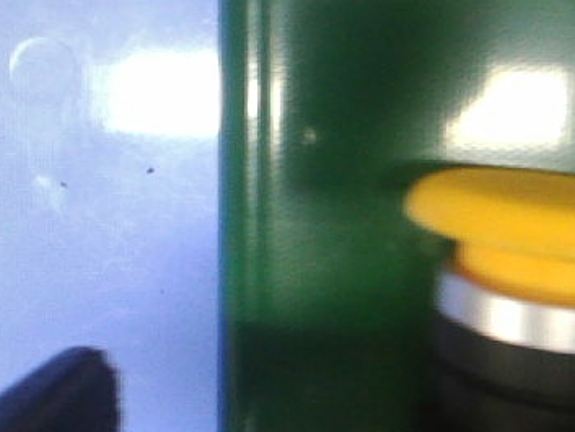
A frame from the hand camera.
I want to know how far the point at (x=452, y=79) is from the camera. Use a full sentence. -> The camera is separated from the point at (x=452, y=79) by 12.5 cm.
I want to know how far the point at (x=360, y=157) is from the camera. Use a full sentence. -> The camera is separated from the point at (x=360, y=157) by 12.9 cm.
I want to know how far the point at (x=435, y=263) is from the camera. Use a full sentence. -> The camera is separated from the point at (x=435, y=263) by 13.0 cm.
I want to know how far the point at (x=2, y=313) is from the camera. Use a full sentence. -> The camera is separated from the point at (x=2, y=313) by 21.4 cm.
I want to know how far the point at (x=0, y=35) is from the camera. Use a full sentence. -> The camera is separated from the point at (x=0, y=35) by 20.4 cm.
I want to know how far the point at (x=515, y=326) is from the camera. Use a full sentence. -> The camera is separated from the point at (x=515, y=326) by 10.0 cm.
